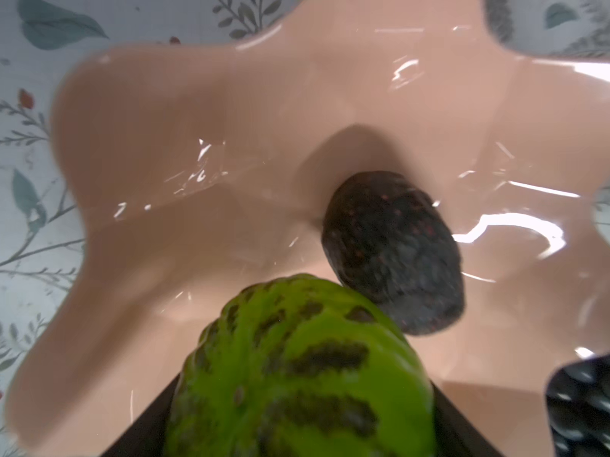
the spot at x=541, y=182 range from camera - 118 mm.
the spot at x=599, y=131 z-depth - 105 mm.
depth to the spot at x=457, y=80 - 96 mm.
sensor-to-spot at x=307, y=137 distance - 105 mm.
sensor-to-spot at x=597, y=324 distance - 121 mm.
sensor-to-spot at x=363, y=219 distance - 98 mm.
